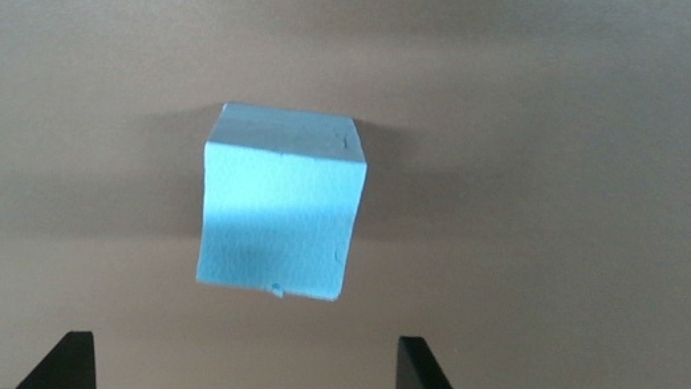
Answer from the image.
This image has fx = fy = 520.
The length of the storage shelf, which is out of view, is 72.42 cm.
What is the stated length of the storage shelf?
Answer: 72.42 cm
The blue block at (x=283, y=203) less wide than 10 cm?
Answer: Yes.
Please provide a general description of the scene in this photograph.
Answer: A single light blue block with a slightly textured surface rests on a plain, brownish-grey surface. Part of the block is brightly lit, and soft shadows extend to either side of it. The dark tips of a gripper are visible at the bottom edge of the photograph.
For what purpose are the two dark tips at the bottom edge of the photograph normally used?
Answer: They are normally used to grasp and hold objects.
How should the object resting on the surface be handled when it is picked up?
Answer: Grip opposite sides gently and evenly.
